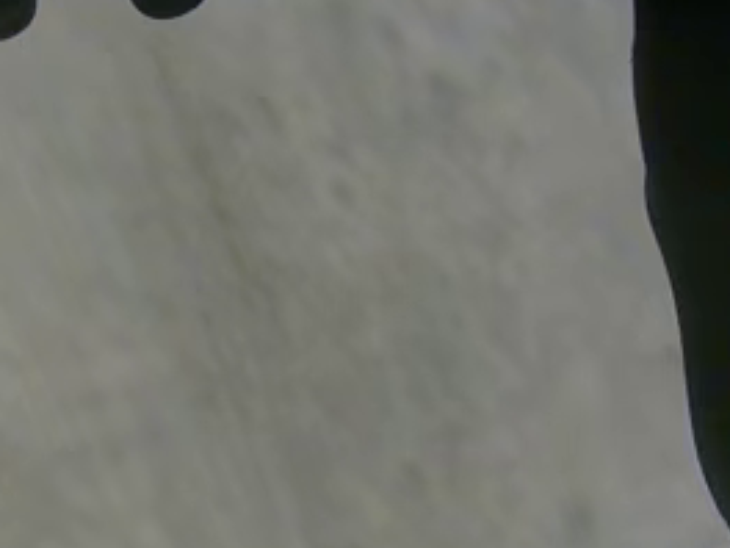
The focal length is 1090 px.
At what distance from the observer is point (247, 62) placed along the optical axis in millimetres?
736

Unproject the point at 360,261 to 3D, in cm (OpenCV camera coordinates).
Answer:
(-0.5, -0.7, 75.7)

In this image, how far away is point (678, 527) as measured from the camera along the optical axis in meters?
0.843

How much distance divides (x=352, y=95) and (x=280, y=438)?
0.237m

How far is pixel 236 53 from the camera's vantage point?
0.733m

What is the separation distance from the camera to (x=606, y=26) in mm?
844

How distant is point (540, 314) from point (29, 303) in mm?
364

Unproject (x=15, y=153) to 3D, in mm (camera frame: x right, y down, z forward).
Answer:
(-219, -76, 671)

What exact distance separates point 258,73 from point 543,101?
21.2 centimetres

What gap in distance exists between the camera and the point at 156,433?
2.271 ft

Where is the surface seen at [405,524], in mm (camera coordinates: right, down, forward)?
(28, 175, 757)

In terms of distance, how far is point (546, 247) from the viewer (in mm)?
814

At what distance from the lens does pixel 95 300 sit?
683 millimetres

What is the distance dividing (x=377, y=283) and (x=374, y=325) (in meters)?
0.028

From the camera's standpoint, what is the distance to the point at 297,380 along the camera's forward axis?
0.733 metres

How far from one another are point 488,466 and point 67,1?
0.424m

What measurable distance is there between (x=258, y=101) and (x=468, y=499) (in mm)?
313

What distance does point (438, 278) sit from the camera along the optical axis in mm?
779
